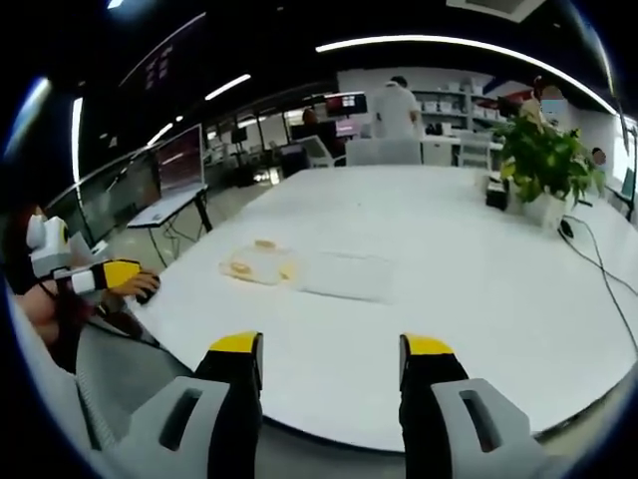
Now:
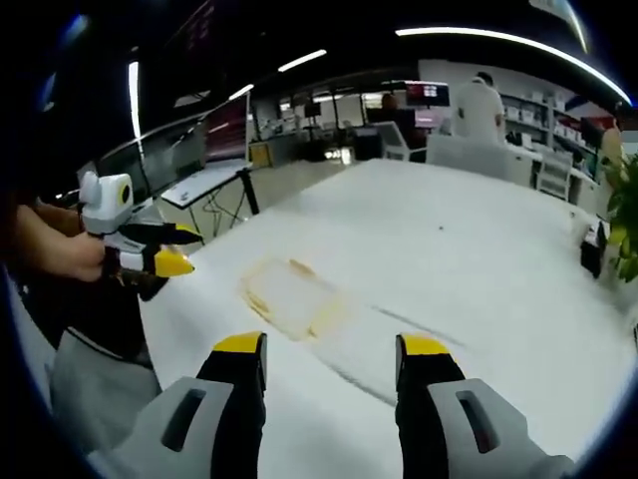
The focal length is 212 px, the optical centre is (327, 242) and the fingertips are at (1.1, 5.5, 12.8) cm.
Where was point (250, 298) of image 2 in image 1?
[233, 268]
